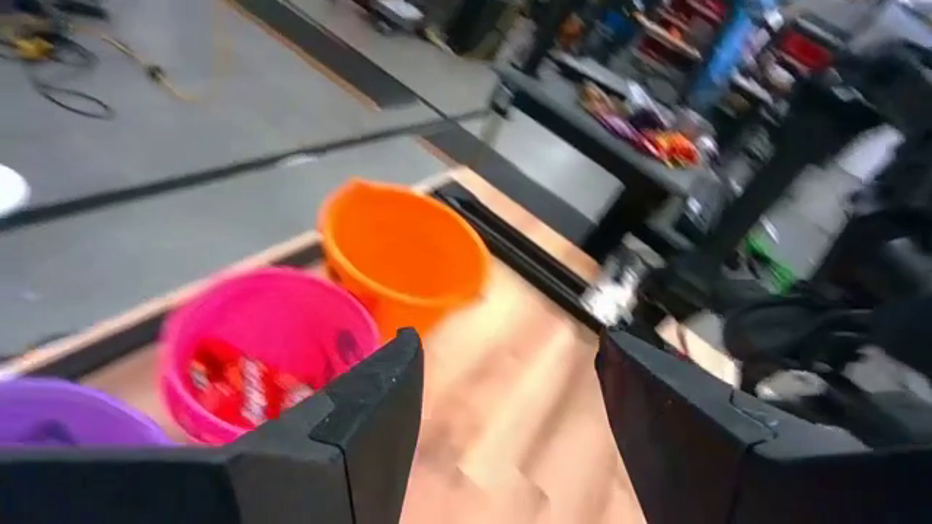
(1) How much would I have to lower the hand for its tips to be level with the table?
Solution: 12.8 inches
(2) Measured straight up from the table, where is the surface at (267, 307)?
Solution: 2.8 inches
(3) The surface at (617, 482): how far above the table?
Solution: 0.0 inches
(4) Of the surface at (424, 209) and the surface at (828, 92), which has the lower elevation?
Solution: the surface at (424, 209)
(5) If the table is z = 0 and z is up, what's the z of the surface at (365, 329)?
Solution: 3.9 inches
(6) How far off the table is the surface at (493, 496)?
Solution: 0.0 inches
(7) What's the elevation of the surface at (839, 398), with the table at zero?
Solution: 9.8 inches
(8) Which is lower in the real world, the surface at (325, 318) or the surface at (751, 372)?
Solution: the surface at (325, 318)
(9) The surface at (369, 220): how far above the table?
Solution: 3.6 inches
